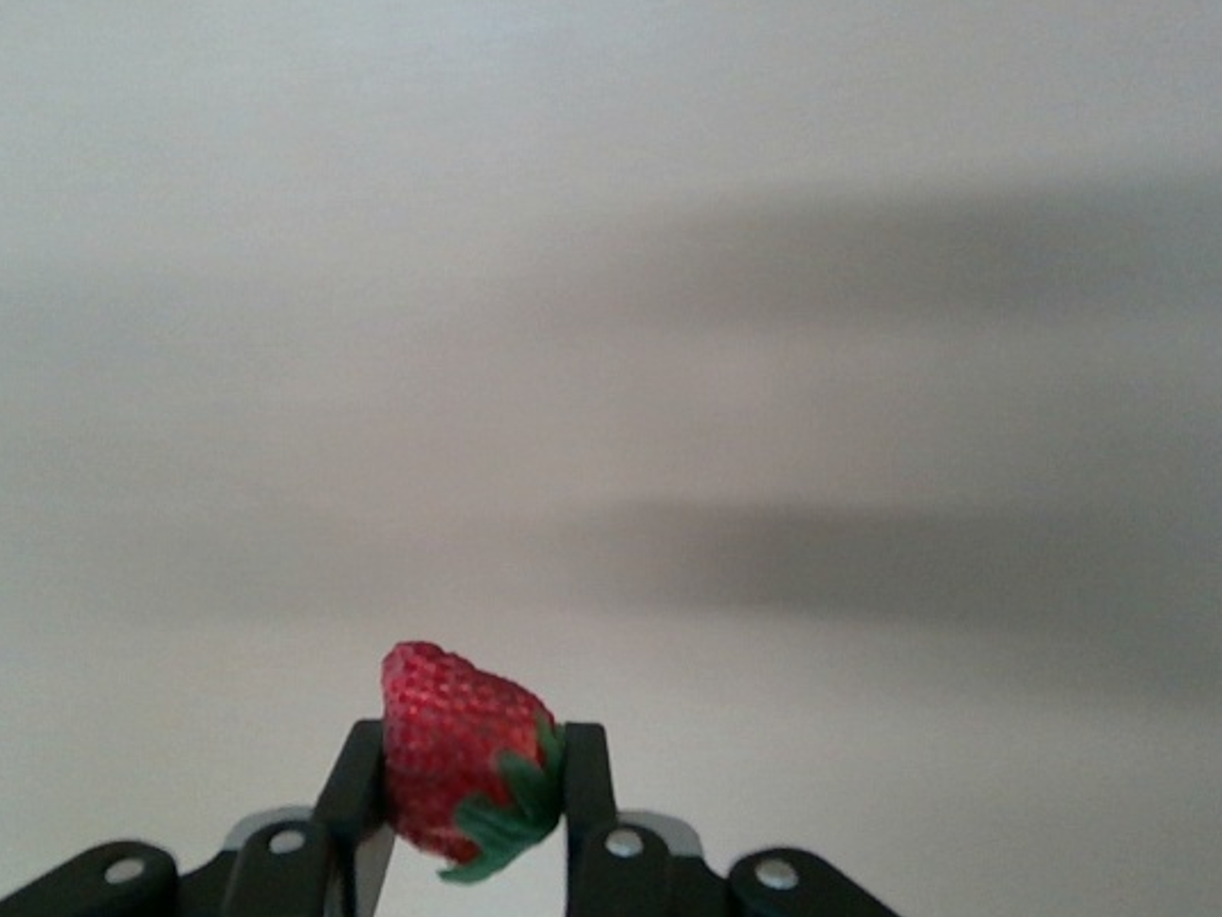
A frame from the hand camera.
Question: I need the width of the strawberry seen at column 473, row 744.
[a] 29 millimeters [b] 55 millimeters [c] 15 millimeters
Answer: [a]

